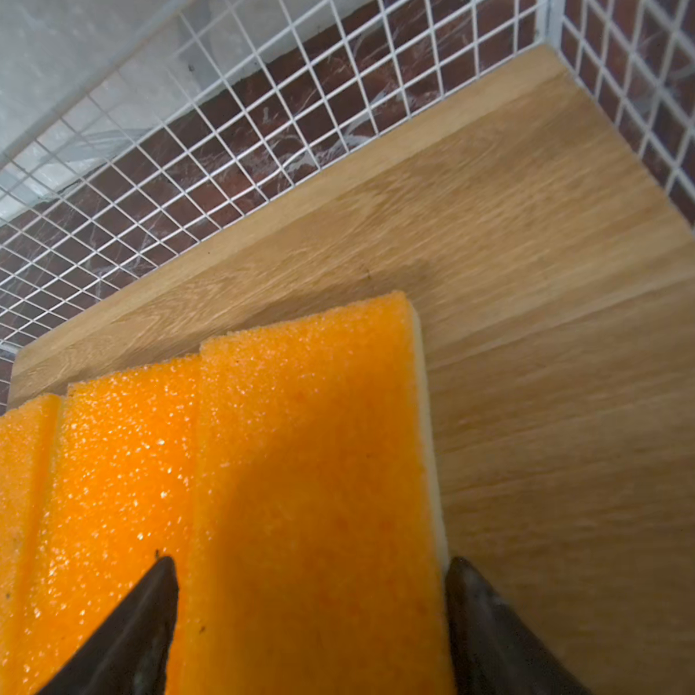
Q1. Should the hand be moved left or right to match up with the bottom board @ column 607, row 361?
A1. right

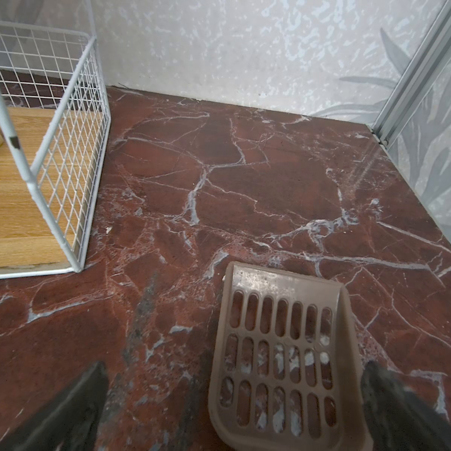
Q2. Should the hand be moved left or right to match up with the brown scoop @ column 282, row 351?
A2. right

